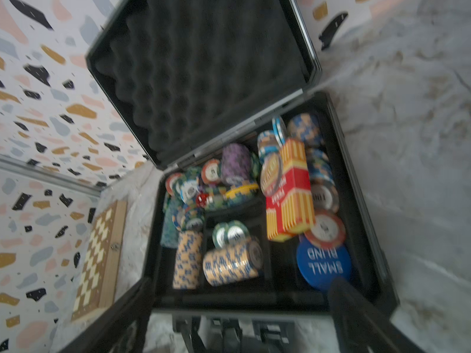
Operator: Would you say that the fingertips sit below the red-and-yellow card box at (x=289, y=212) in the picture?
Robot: yes
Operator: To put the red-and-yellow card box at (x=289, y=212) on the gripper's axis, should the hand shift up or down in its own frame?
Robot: down
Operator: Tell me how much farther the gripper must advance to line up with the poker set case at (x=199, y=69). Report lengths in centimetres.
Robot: ~26.1 cm
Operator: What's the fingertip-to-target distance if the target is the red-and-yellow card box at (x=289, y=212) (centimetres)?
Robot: ~10.9 cm
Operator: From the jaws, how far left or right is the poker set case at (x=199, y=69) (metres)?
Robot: 0.064 m to the left
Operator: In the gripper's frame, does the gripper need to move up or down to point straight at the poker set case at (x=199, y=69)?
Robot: up
